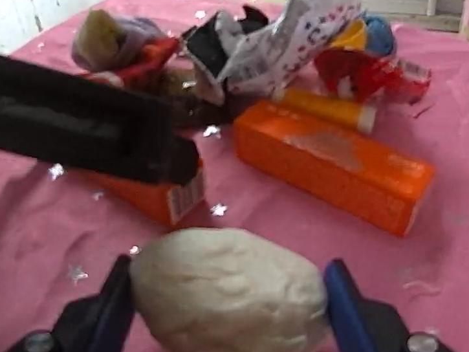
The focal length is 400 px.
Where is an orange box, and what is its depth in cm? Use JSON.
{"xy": [358, 175], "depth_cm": 15.5}
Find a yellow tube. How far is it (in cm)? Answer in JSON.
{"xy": [347, 113], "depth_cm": 20.3}
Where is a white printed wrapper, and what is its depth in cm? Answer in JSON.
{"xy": [272, 55], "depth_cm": 17.6}
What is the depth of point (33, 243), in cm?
17.1
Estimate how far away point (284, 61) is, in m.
0.18
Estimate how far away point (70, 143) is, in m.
0.08
